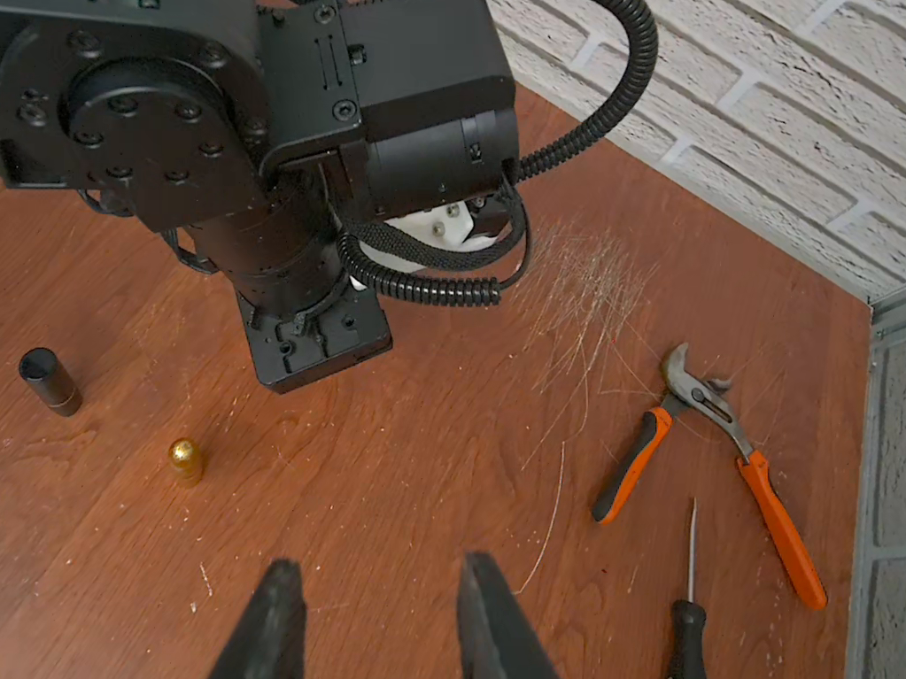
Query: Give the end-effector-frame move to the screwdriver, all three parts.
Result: 0.198 meters to the right, 0.331 meters down and 0.181 meters forward.
